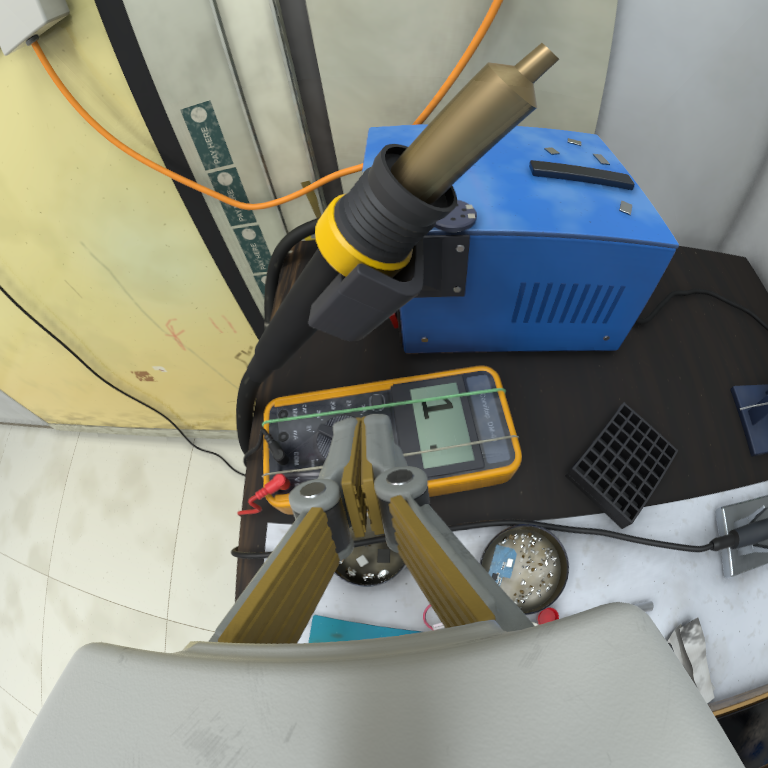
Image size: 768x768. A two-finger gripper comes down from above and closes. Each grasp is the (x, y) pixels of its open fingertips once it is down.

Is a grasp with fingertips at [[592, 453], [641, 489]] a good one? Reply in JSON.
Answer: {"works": false, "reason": "too_narrow"}

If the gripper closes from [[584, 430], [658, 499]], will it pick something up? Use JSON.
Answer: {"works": true}

